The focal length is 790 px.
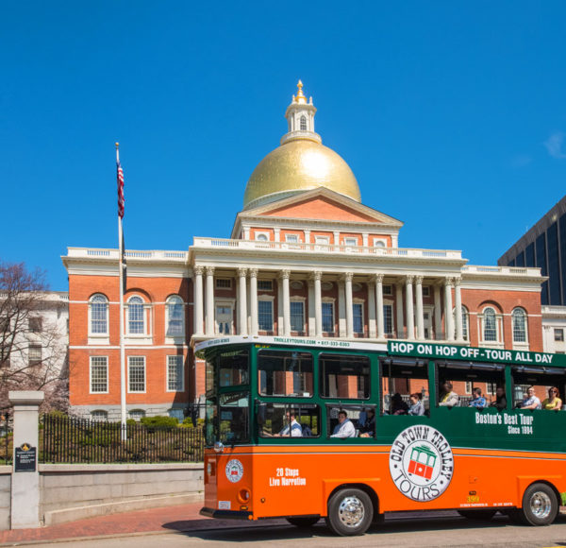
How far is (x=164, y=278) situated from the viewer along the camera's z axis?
58938 millimetres

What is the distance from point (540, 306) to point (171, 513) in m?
52.0

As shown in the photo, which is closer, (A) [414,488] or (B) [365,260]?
(A) [414,488]

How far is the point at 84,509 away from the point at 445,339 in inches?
1754

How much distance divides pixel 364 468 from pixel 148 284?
1744 inches

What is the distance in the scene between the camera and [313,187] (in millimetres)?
65688

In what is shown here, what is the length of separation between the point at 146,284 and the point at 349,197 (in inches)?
720

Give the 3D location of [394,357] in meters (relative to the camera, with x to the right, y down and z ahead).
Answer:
(2.34, 1.74, 16.53)

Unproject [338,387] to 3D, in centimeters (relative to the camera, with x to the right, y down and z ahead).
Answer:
(110, 227, 1582)

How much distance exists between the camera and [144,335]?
5812 centimetres

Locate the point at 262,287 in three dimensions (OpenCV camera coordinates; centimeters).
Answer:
(-154, 104, 6009)

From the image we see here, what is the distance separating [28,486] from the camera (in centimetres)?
1816

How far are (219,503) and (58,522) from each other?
5201 mm

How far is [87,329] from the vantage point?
5675 centimetres

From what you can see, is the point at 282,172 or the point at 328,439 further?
the point at 282,172

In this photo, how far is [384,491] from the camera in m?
16.1

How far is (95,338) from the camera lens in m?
56.9

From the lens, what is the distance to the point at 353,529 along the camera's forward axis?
15633 mm

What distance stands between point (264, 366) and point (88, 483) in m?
7.49

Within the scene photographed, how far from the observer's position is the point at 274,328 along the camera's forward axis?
59.6 m

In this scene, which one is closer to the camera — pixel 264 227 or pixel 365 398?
pixel 365 398
